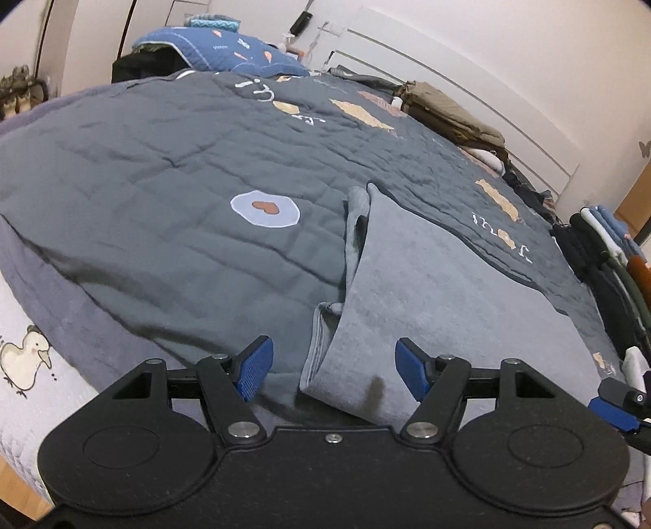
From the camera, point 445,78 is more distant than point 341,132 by 88.0 cm.
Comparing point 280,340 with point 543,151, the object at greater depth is point 543,151.
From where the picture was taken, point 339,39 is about 153.1 cm away.
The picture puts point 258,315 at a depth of 20.3 cm.
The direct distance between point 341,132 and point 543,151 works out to 172.0 cm.
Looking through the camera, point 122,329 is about 16.6 cm away.
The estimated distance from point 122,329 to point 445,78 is 195.3 cm.
